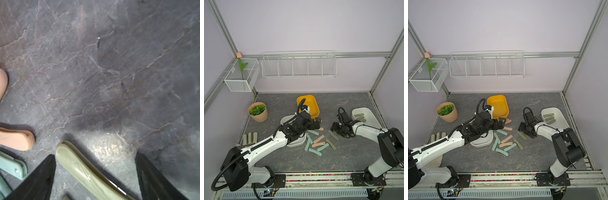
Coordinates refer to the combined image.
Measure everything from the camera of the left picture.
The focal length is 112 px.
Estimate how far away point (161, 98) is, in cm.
7.9
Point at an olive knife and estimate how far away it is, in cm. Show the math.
Location: (82, 172)
Endpoints: (84, 186), (99, 170)
Span in pixels = √((99 − 84)² + (186 − 170)²) = 22 px
Actual span ≈ 2.2 cm
Distance from the camera = focal length × actual span / span in pixels = 112 × 2.2 / 22 = 11.2 cm
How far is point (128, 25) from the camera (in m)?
0.078
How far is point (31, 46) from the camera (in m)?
0.112
